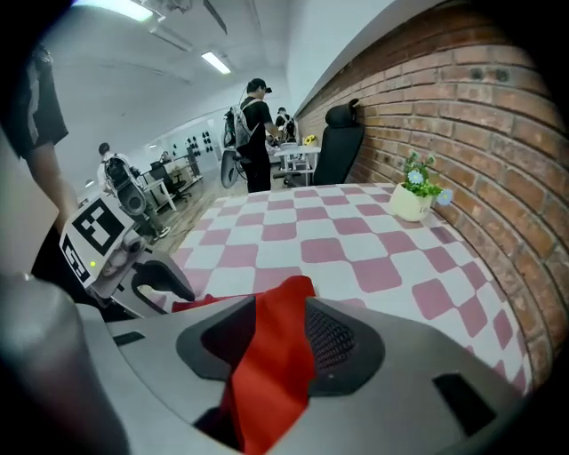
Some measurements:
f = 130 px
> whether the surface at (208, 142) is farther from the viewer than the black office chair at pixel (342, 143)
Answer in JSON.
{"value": true}
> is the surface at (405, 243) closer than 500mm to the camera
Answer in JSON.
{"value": true}
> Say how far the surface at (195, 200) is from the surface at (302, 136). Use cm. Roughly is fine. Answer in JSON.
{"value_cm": 294}
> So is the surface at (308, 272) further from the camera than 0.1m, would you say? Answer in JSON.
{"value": true}
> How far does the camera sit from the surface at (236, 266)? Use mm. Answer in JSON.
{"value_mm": 257}
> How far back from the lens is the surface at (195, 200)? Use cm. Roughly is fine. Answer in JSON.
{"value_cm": 280}
